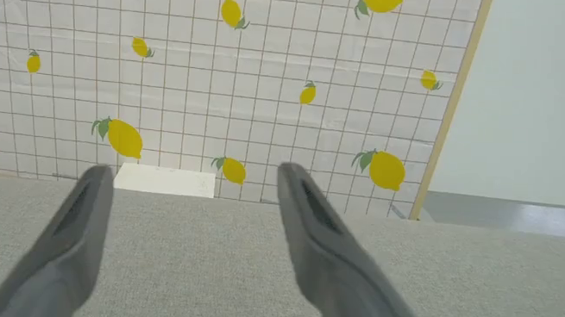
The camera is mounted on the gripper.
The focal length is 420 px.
Question: Which lies at the greater depth: the spot at 57,302 or the spot at 13,166?
Answer: spot at 13,166

Question: distance from camera to the spot at 153,69? Answer in centimetres.
Answer: 83.7

Question: Say the depth of the gridded panel seen at 164,70. Answer in centimetres.
Answer: 84.1

Question: Which one's nearer, the spot at 404,145 or the spot at 9,205?
Answer: spot at 9,205

Question: Say how far the gridded panel seen at 164,70 is from the spot at 57,302. Answer in centimetres.
Answer: 82.5

Question: Of the spot at 563,227 and the spot at 136,117, which has the smaller depth?
Answer: spot at 136,117

Question: Based on this photo, what's the distance between the spot at 13,166 and the spot at 9,205? Answer in centimetres.
Answer: 64.5

